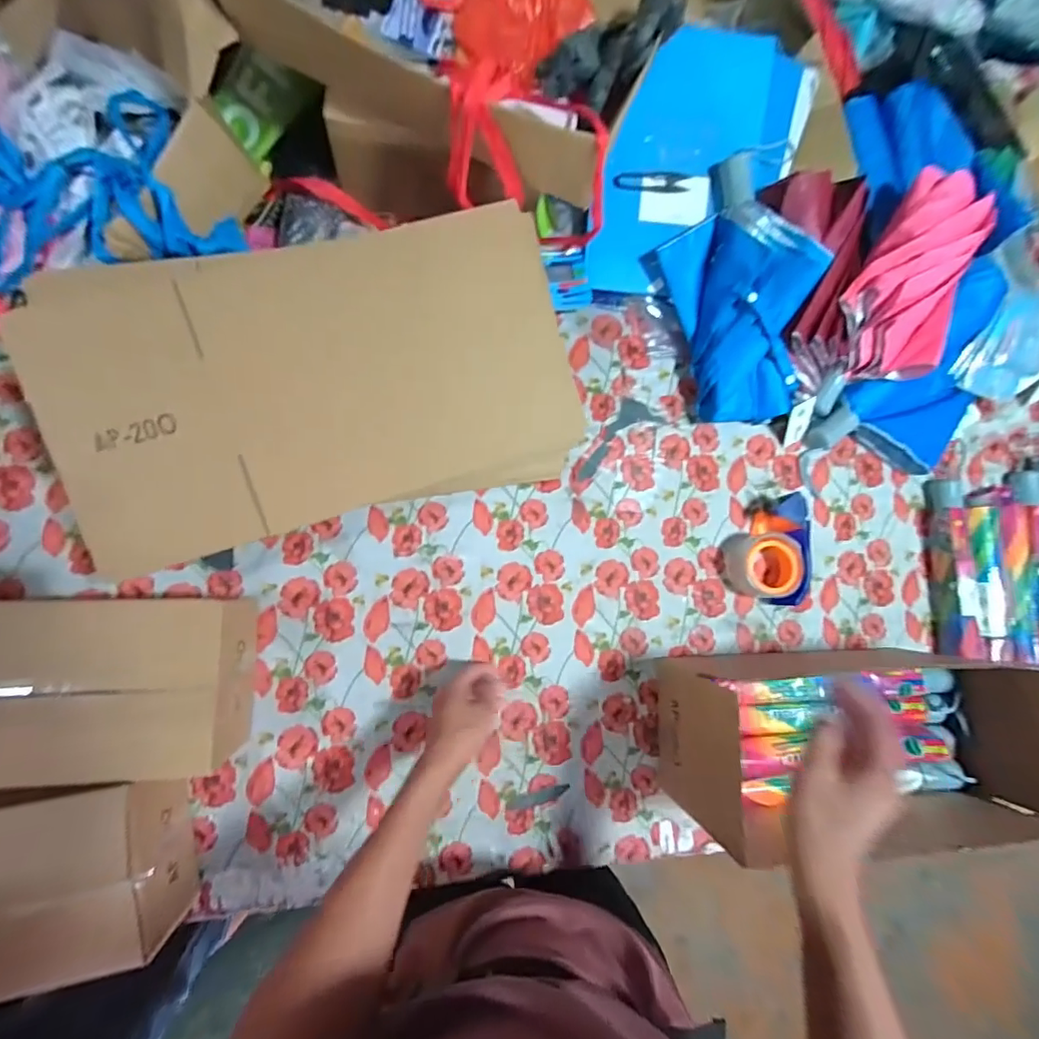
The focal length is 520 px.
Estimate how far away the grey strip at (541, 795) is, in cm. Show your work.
Endpoints: (505, 805), (568, 789)
Real span ≈ 8.1 cm
Span in the image = √((568 − 505)² + (805 − 789)²) = 65 px
Distance = focal length × real span ÷ span in the image = 520 × 8.1 ÷ 65 = 64.8 cm
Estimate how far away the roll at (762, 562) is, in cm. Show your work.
Endpoints: (719, 566), (806, 566)
Real span ≈ 11.7 cm
Span in the image = 806 − 719 = 87 px
Distance = focal length × real span ÷ span in the image = 520 × 11.7 ÷ 87 = 69.9 cm
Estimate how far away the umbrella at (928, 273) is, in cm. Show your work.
Endpoints: (955, 171), (870, 379)
Real span ≈ 30.0 cm
Span in the image = √((955 − 870)² + (379 − 171)²) = 225 px
Distance = focal length × real span ÷ span in the image = 520 × 30.0 ÷ 225 = 69.3 cm
